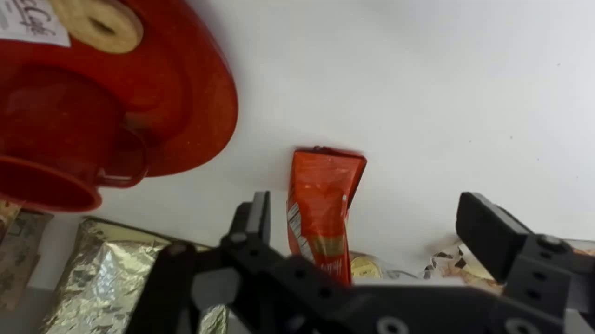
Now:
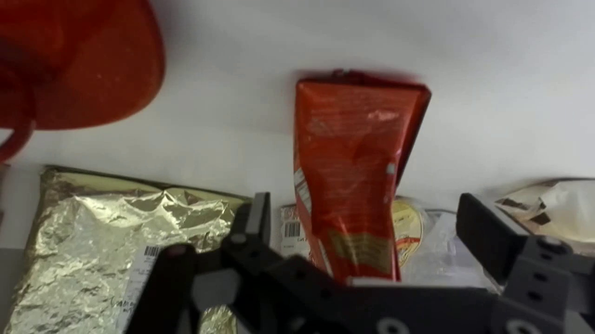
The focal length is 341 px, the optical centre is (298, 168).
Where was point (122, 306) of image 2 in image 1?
out of view
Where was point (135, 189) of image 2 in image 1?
[152, 241]
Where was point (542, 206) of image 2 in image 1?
[460, 253]
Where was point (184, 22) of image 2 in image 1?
[242, 119]
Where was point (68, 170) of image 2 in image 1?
[102, 221]
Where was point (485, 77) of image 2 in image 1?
[393, 154]
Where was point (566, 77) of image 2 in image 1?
[433, 155]
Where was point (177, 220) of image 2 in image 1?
hidden
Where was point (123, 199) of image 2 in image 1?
[142, 248]
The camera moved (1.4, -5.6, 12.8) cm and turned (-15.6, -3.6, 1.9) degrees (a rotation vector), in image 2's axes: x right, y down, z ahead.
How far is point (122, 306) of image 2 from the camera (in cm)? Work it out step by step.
Same point in image 1: out of view, so can't triangulate
Depth by eye ≈ 42.9 cm
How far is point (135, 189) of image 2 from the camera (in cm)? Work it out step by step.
Same point in image 1: (152, 241)
Lens distortion: small
Without the rotation = (152, 241) rotated by (15.6, 3.6, -1.9) degrees = (181, 151)
Disparity in x = 181 − 135 = 46 px
Pixels from centre = 181 − 298 = -117 px
Depth = (focal length × move right − pixels from centre × move ahead) ÷ disparity = (341 × 1.4 − (-117) × 12.8) ÷ 46 = (477.4 − (-1497.6)) ÷ 46 = 1975 ÷ 46 = 42.9 cm
